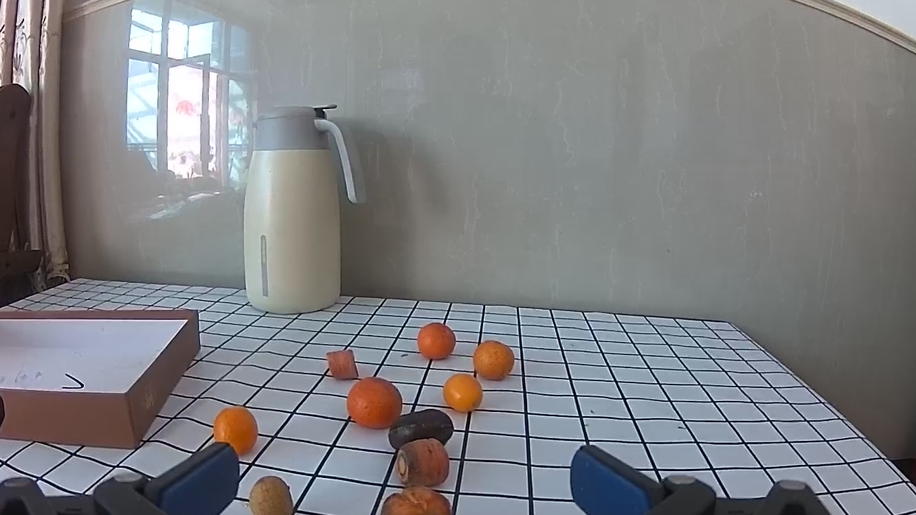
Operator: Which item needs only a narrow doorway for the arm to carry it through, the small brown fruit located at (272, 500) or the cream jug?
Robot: The small brown fruit
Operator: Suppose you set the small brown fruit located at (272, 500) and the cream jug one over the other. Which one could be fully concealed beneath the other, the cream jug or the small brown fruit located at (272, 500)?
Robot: The small brown fruit
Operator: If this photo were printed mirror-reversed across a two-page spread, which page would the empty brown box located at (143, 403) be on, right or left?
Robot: Right
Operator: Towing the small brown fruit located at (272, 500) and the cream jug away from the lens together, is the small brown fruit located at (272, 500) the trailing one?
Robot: Yes
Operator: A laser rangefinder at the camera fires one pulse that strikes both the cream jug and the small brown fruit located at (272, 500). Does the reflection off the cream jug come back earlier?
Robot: No
